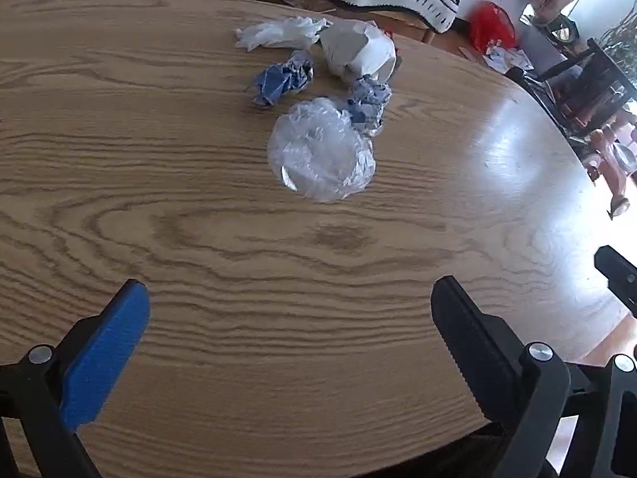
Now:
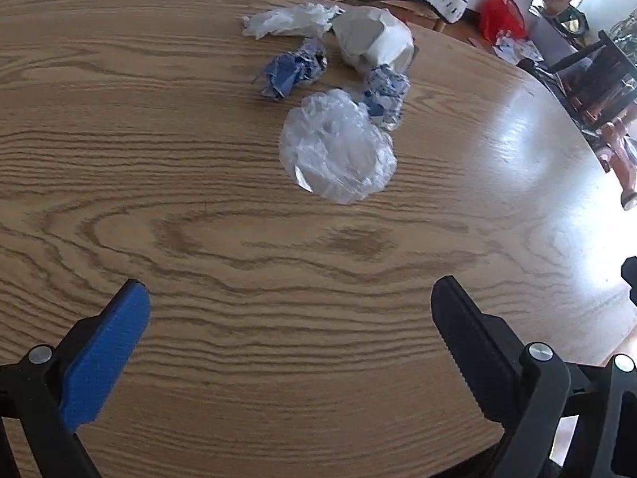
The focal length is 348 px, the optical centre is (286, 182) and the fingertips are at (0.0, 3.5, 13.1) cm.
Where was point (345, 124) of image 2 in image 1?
[328, 129]
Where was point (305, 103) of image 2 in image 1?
[292, 111]
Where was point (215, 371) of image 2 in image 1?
[207, 352]
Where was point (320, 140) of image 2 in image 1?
[305, 144]
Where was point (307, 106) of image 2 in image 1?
[294, 113]
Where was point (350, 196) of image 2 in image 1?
[331, 195]
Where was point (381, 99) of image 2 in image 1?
[363, 107]
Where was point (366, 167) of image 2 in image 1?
[347, 169]
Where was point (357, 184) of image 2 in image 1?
[339, 183]
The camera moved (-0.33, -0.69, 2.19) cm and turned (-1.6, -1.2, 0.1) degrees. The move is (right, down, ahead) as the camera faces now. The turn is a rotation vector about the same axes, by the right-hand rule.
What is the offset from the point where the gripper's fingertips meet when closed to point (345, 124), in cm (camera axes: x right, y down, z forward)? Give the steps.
Match in image 1: (328, 129)
Lens distortion: small
Without the rotation = (328, 129) rotated by (1.6, 1.2, -0.1) degrees = (336, 119)
Disparity in x = 336 - 345 = -9 px, too small to triangulate
Depth by eye ≈ 24.7 cm
Right of the camera = (x - centre x) × depth / focal length = (345 - 286) × 24.7 / 348 = 4.2 cm
Down from the camera = (y - centre y) × depth / focal length = (124 - 182) × 24.7 / 348 = -4.1 cm
Offset = (right, down, depth) - fingertips = (4.2, -4.1, 24.7) - (0.0, 3.5, 13.1) = (4.2, -7.6, 11.6) cm
Is that point where the fingertips would close? no
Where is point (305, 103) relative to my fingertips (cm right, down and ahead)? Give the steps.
Match in image 1: (292, 111)
Lens distortion: small
Without the rotation = (292, 111) rotated by (1.6, 1.2, -0.1) degrees = (299, 101)
Disparity in x = 299 - 305 = -6 px, too small to triangulate
Depth by eye ≈ 24.5 cm
Right of the camera = (x - centre x) × depth / focal length = (305 - 286) × 24.5 / 348 = 1.3 cm
Down from the camera = (y - centre y) × depth / focal length = (103 - 182) × 24.5 / 348 = -5.6 cm
Offset = (right, down, depth) - fingertips = (1.3, -5.6, 24.5) - (0.0, 3.5, 13.1) = (1.3, -9.1, 11.4) cm
Is that point where the fingertips would close? no
